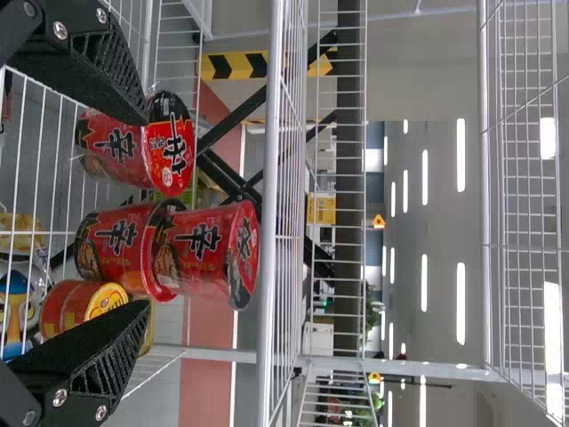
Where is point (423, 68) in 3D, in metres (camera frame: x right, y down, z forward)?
(0.623, -0.659, 1.606)

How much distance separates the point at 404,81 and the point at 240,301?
1.619 metres

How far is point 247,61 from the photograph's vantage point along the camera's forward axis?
1.672 metres

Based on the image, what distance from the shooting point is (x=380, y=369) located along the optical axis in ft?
1.689

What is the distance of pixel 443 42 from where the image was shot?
1.520 metres

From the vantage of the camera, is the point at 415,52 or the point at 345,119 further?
the point at 415,52

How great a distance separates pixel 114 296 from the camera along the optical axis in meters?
0.446

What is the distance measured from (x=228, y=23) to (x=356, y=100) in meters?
1.370

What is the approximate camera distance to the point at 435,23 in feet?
5.028

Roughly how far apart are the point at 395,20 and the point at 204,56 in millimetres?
909

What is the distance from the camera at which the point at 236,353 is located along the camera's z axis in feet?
1.759

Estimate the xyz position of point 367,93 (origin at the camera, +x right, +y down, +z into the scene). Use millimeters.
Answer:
(441, -657, 1949)

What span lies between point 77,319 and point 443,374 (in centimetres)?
48.8

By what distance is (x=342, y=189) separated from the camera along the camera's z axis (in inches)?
23.14

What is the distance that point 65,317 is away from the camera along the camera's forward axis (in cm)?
40.3
